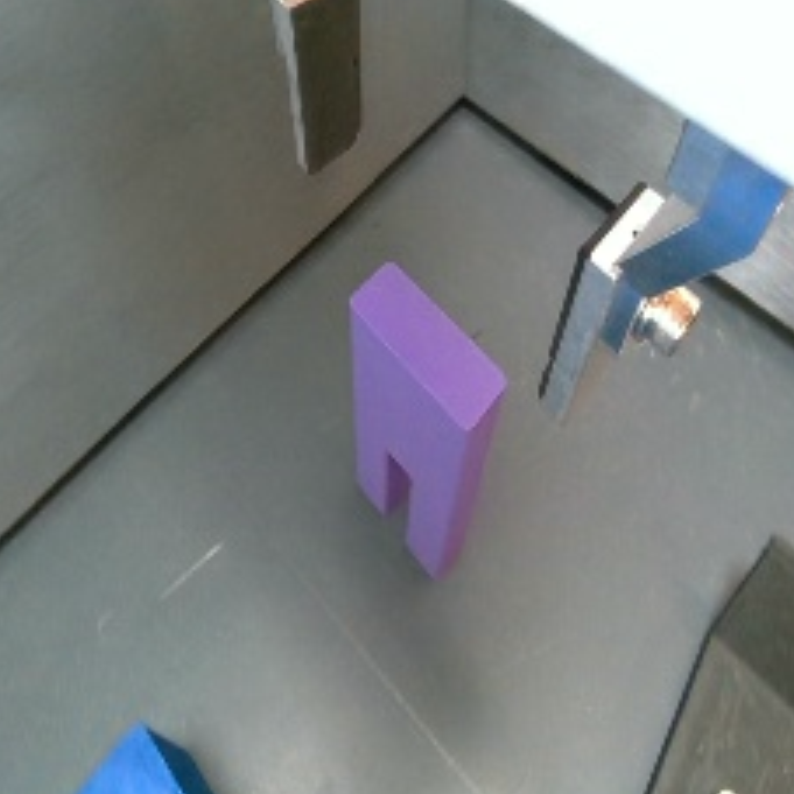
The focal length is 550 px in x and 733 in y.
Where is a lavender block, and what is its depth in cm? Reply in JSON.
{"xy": [424, 400], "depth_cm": 17.2}
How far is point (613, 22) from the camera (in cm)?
7.2
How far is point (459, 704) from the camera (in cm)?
22.0
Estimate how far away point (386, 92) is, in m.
0.34
